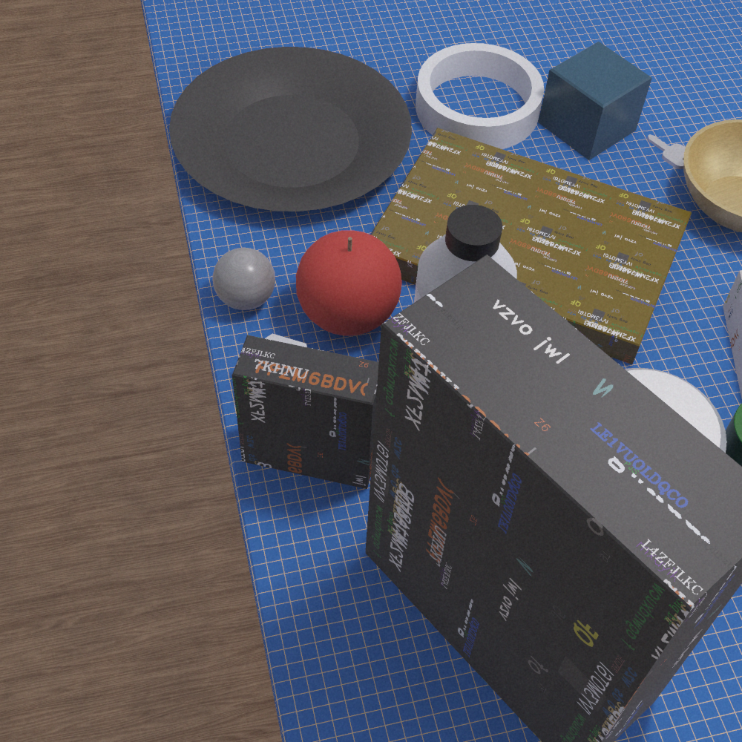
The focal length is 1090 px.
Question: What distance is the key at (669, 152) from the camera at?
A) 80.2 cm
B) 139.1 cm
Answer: A

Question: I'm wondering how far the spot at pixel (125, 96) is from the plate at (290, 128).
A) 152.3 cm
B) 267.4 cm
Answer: A

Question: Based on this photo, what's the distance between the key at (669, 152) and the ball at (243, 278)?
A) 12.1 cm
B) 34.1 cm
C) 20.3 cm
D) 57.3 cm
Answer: B

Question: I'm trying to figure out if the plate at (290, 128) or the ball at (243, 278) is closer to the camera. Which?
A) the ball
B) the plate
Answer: A

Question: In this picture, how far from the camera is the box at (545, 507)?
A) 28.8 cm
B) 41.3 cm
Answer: B

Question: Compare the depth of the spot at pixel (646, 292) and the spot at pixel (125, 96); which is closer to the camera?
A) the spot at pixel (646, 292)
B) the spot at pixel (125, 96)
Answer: A

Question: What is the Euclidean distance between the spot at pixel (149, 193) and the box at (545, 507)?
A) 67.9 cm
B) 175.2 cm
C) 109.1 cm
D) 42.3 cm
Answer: B

